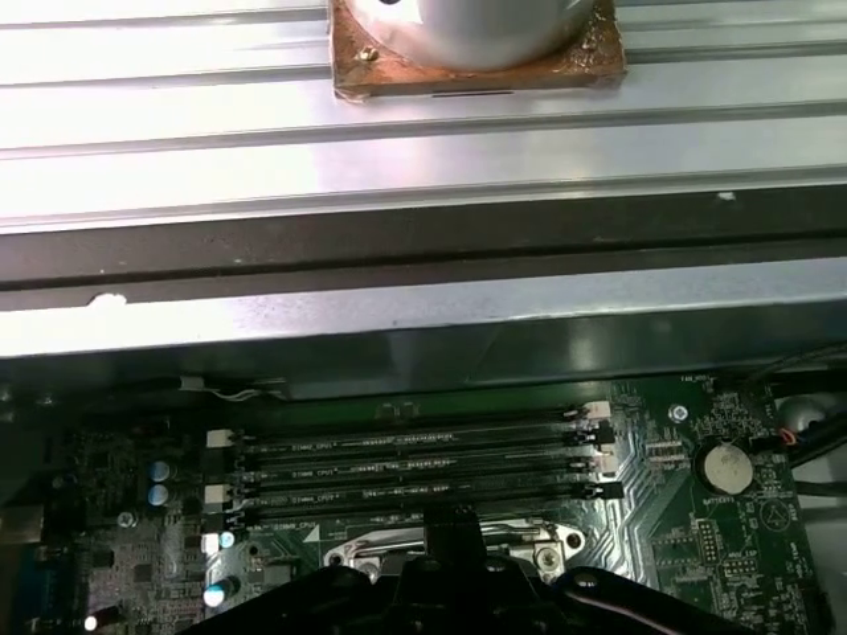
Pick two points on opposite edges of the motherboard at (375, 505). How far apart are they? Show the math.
Actual span ≈ 29.2 cm
Endpoints: (66, 506), (797, 504)
Span in the image = √((797 − 66)² + (506 − 504)²) = 731 px
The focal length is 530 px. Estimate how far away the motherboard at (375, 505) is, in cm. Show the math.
Depth = focal length × actual span / span in the image = 530 × 29.2 / 731 = 21.2 cm
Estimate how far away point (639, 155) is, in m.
0.273
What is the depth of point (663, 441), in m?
0.219
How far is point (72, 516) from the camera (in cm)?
19.9
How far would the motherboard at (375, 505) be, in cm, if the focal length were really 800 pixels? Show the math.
Depth = focal length × actual span / span in the image = 800 × 29.2 / 731 = 32.0 cm
